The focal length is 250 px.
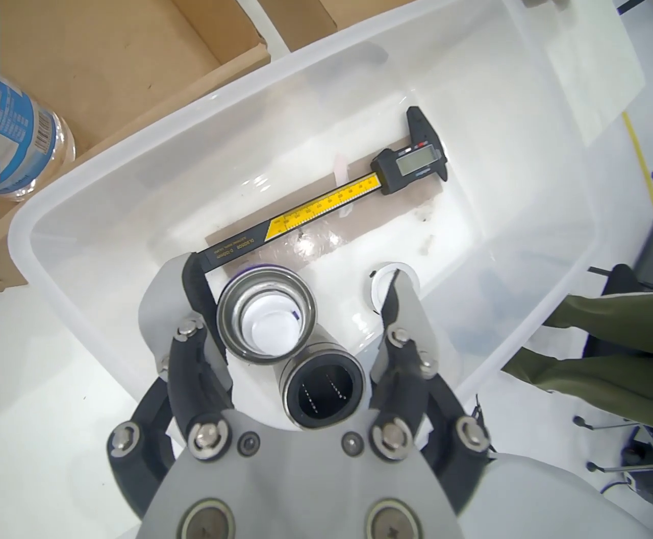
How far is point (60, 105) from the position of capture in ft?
0.500

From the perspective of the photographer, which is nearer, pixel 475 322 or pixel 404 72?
pixel 475 322

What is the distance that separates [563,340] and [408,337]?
2005 mm

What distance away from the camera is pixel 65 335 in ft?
0.540

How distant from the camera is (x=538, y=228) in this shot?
0.708ft

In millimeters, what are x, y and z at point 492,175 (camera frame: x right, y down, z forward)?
(197, -103, 252)

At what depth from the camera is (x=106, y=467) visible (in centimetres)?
17.5

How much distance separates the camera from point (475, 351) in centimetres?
15.3

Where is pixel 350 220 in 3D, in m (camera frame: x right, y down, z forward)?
(0.036, -0.045, 0.212)

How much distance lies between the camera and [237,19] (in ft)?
0.423

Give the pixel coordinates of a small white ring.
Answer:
(380, 286)

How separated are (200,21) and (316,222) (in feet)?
0.543

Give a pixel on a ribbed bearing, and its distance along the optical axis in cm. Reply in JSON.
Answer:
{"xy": [324, 390], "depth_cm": 14.3}

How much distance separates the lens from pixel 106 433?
0.174 m

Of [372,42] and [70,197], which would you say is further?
[372,42]

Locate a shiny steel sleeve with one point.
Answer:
[264, 312]

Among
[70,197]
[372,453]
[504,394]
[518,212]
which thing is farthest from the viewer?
[504,394]

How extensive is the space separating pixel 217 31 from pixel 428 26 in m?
0.135

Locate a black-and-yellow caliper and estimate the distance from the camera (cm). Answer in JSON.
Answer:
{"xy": [326, 203], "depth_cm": 19.7}

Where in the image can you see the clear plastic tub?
(561, 168)

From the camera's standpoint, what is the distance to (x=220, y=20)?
5.54 inches

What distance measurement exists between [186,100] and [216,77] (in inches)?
0.76
